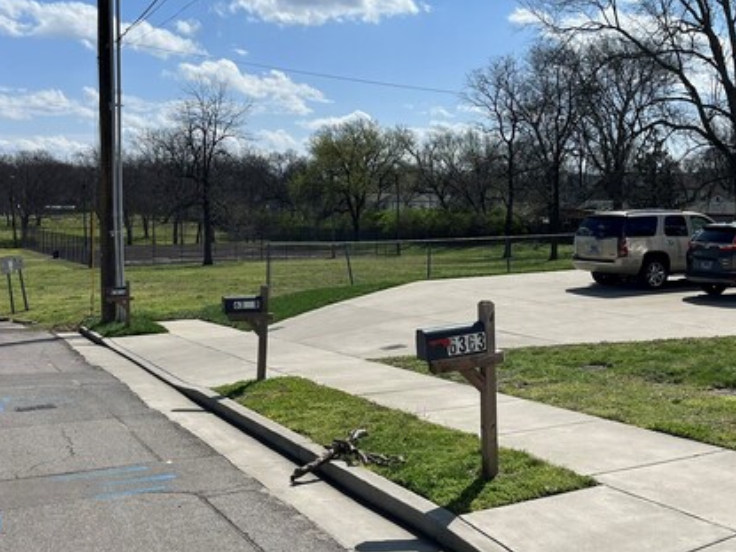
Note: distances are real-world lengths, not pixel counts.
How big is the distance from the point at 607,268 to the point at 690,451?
13.5 m

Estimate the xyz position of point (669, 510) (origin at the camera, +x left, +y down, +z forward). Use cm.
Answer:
(-187, 145, 541)

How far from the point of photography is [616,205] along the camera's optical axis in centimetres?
5431

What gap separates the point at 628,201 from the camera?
56.1 meters

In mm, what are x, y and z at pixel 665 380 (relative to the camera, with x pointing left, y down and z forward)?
(-3287, 1154, 9572)

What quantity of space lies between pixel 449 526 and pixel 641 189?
54.2 metres

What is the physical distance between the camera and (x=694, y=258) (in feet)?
58.9

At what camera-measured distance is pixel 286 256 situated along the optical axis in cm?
6057

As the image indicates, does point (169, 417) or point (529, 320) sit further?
point (529, 320)

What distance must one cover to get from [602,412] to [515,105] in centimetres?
5150

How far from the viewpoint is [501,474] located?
20.3ft

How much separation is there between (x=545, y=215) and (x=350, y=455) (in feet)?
207

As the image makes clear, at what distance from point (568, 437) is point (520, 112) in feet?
171

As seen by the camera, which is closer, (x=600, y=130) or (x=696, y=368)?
(x=696, y=368)

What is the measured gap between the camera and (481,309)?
5.96 metres

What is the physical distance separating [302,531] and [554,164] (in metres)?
51.5

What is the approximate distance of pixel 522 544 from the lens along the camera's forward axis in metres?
4.99

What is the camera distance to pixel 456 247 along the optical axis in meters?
66.6

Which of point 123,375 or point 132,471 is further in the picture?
point 123,375

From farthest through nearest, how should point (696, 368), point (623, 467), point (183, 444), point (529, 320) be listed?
point (529, 320) > point (696, 368) > point (183, 444) > point (623, 467)

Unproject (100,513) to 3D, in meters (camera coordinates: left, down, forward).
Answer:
(1.79, 1.59, 6.10)

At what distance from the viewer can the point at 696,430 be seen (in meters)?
7.22

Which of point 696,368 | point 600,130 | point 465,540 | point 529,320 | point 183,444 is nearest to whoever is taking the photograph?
point 465,540
